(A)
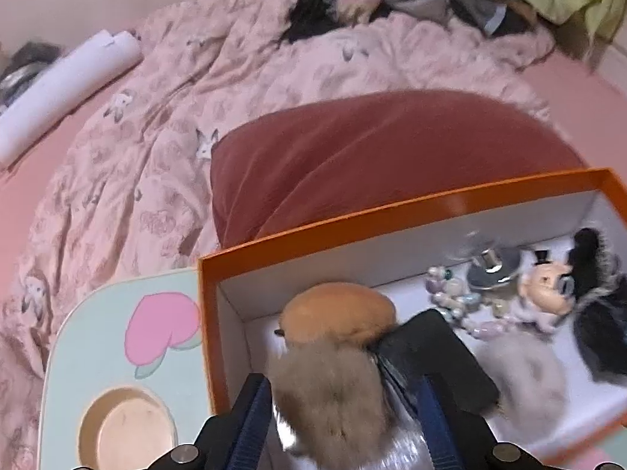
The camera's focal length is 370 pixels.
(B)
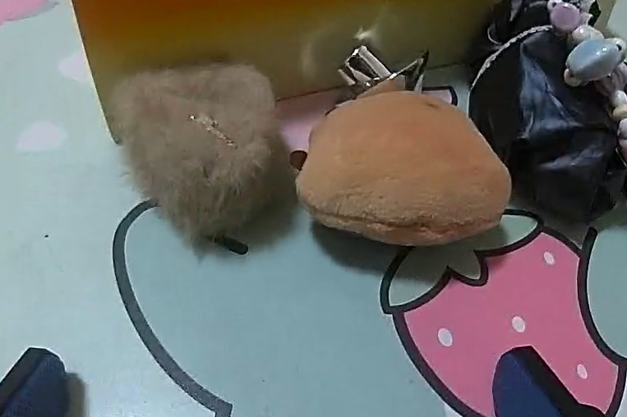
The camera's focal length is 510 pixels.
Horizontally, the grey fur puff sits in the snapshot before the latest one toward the right.
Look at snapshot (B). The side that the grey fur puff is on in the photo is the left.
